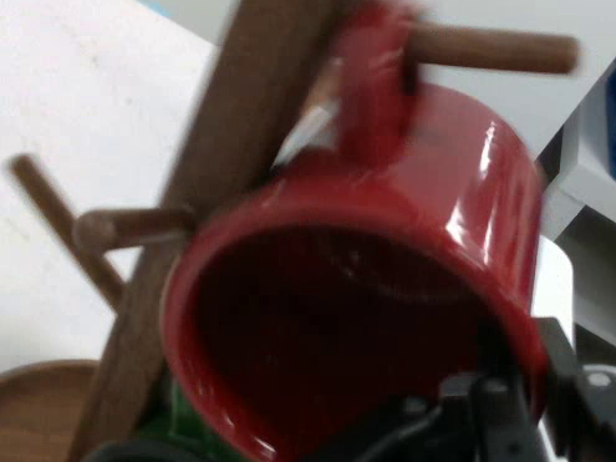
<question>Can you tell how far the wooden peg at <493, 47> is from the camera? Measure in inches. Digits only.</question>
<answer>6.4</answer>
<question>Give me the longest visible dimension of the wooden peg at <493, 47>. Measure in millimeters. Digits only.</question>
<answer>37</answer>
